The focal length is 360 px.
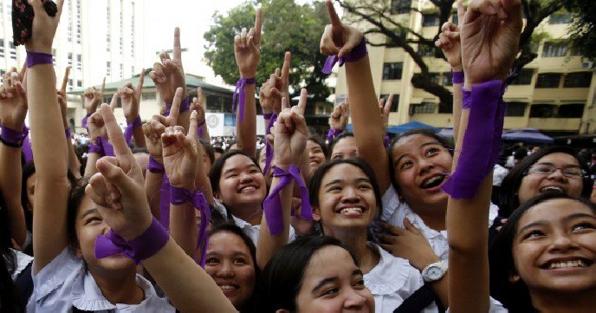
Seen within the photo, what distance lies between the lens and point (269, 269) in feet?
5.00

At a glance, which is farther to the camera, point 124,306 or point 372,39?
point 372,39

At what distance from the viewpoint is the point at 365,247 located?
6.15 ft

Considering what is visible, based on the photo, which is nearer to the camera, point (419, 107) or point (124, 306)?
point (124, 306)

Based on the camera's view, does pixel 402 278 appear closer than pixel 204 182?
Yes

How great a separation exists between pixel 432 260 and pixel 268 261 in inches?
31.1

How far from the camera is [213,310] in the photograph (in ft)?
3.64

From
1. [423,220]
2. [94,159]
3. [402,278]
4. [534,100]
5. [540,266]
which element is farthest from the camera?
[534,100]

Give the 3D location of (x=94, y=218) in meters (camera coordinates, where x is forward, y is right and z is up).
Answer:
(1.54, -0.87, -0.26)

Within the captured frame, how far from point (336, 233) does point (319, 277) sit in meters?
0.49

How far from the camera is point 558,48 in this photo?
1906 centimetres

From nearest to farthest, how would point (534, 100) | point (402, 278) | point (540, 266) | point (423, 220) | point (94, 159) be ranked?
1. point (540, 266)
2. point (402, 278)
3. point (423, 220)
4. point (94, 159)
5. point (534, 100)

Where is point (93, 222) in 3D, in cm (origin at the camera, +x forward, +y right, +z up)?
(154, -87, -28)

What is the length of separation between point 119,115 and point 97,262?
2264 centimetres

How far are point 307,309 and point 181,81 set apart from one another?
193 centimetres

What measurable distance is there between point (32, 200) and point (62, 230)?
963 mm

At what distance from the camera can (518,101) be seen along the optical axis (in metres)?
20.2

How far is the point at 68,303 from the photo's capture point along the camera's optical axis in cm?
152

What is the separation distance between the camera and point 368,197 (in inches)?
73.7

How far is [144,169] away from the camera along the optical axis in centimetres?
236

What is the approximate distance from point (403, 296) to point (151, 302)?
3.62 ft

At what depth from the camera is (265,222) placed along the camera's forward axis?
5.36ft

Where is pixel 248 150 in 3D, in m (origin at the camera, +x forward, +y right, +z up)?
(3.01, -0.42, 0.05)
